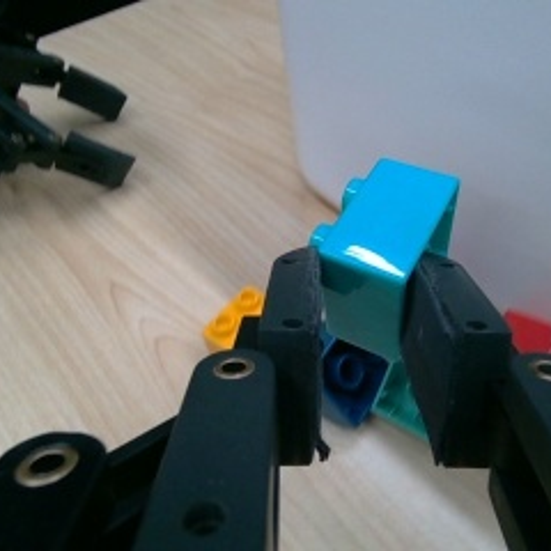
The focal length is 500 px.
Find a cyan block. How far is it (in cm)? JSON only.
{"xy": [393, 223], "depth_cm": 11.2}
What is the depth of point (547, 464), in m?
0.058
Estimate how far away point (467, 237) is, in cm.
20.4
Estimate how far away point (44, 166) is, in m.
0.274
